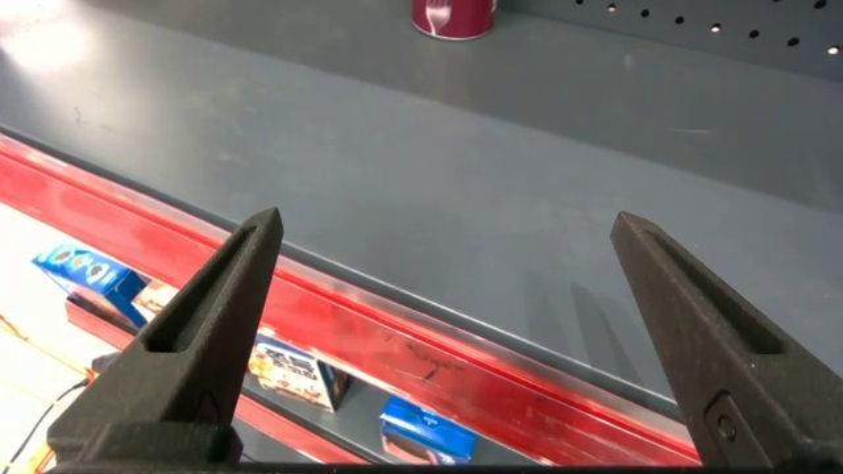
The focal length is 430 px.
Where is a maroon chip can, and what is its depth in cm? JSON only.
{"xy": [452, 21], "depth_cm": 31.9}
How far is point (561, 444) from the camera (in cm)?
16.7
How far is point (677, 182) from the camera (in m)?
0.217
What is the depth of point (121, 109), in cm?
25.3
